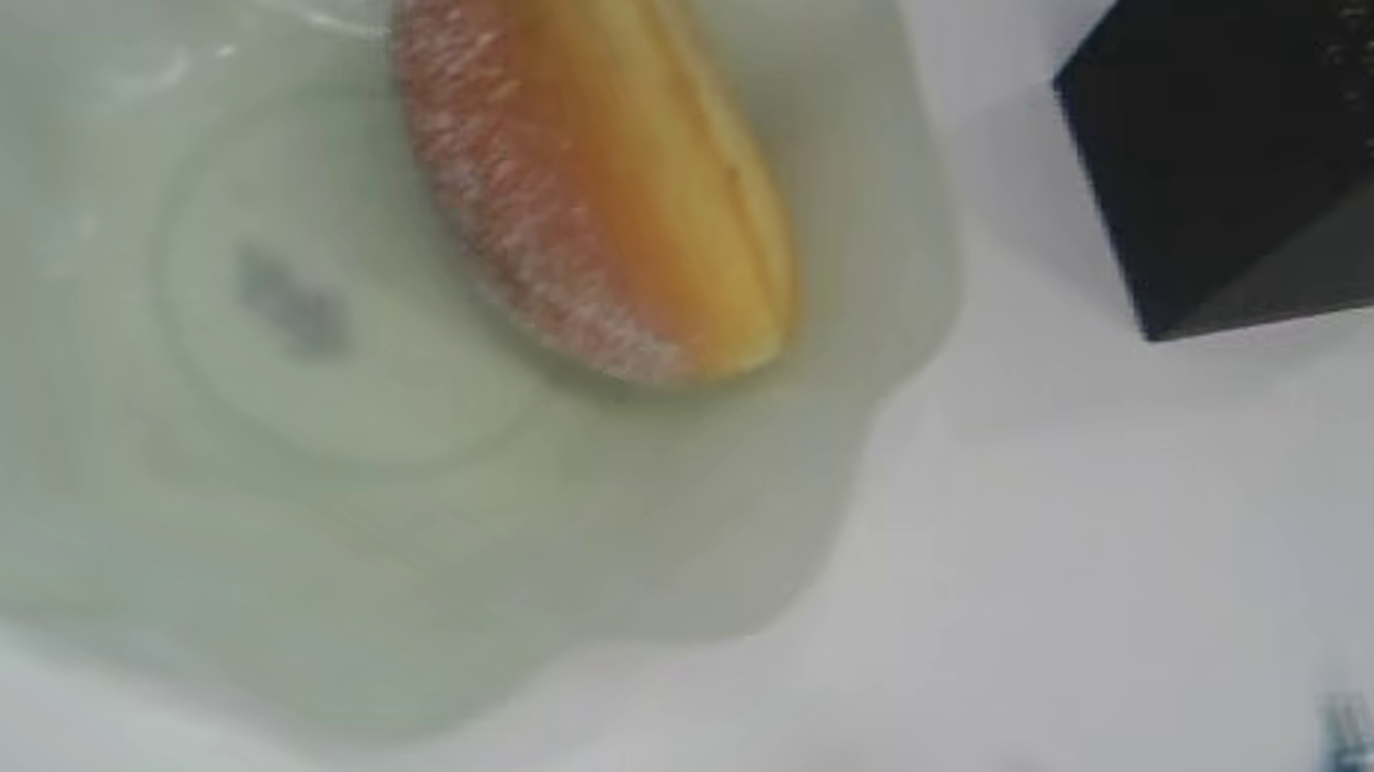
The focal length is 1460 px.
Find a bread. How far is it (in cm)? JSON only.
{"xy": [589, 158], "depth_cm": 26.4}
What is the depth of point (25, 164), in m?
0.295
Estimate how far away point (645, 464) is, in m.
0.314
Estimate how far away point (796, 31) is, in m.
0.289
